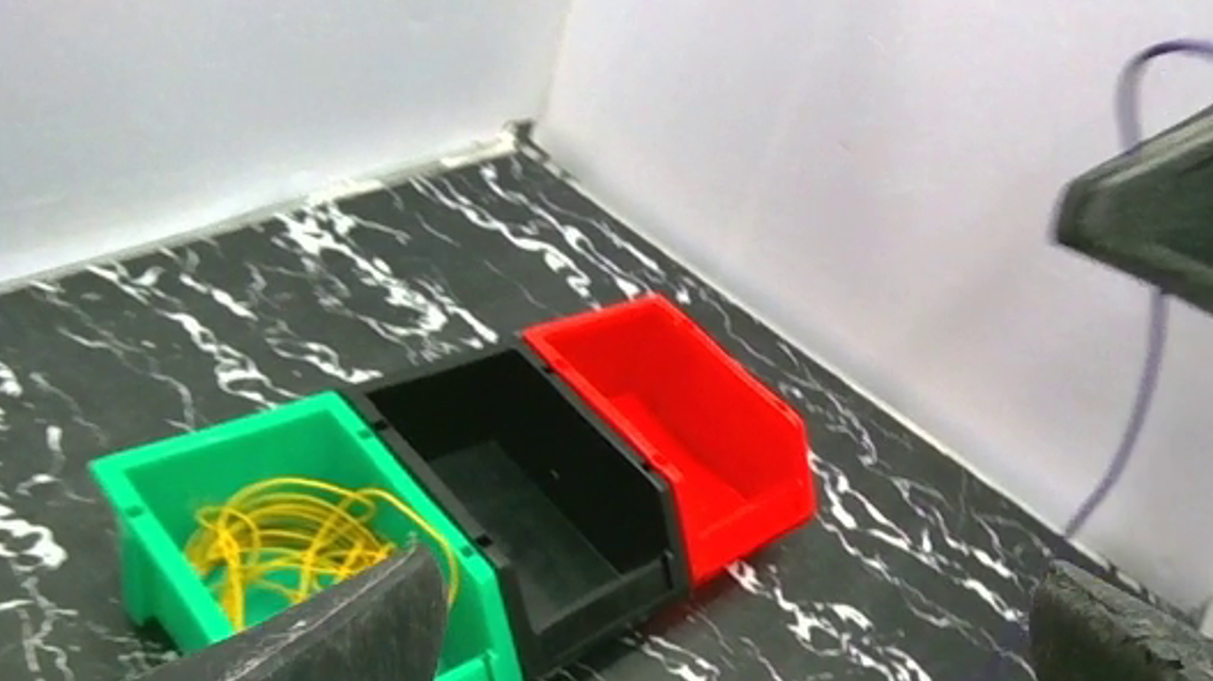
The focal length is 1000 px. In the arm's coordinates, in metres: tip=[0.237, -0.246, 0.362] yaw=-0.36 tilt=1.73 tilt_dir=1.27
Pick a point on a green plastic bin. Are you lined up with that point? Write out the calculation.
Green plastic bin: at (176, 477)
Where the gripper would land, going straight down: below the picture
Error right in the picture ≈ -0.180 m
Error up in the picture ≈ 0.245 m
Picture right, in the arm's axes = (cos(yaw), sin(yaw)) = (cos(-0.36), sin(-0.36)) = (0.936, -0.352)
Picture up, in the arm's axes = (-sin(yaw), cos(yaw)) = (0.352, 0.936)
Move = error right · picture right + error up · picture up = -0.180 · (0.936, -0.352) + 0.245 · (0.352, 0.936) = (-0.082, 0.293) m
Goal = tip + move = (0.237, -0.246) + (-0.082, 0.293) = (0.155, 0.047) m
Length of the move = √((-0.082)² + 0.293²) = 0.304 m
Lined up (within 0.02 m)? 0.304 ≥ 0.02, so no
